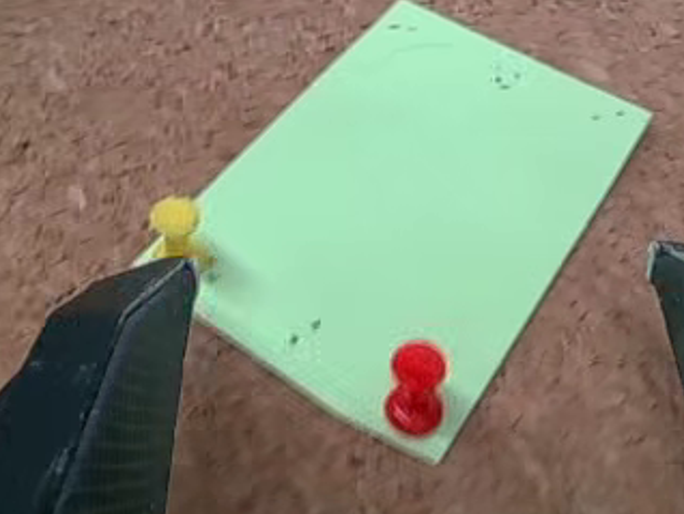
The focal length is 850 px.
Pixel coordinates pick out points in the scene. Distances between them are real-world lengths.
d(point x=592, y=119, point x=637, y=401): 5.3 cm.
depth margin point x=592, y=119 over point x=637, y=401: 2.9 cm.
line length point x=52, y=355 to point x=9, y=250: 5.0 cm.
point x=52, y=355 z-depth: 8.0 cm.
